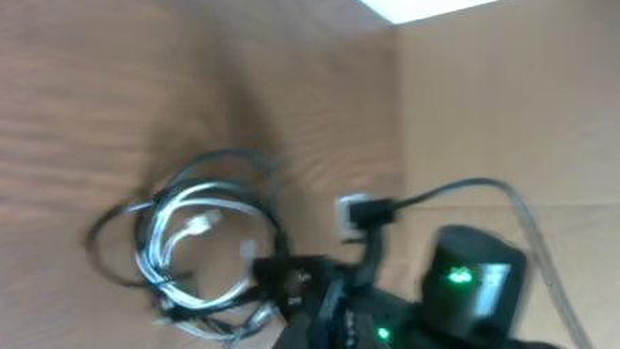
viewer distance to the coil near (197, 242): 46.4 centimetres
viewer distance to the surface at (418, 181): 96.4 centimetres
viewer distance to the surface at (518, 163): 85.4 centimetres
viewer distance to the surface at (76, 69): 36.5 centimetres
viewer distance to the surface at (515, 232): 86.2 centimetres
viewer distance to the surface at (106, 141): 38.3 centimetres
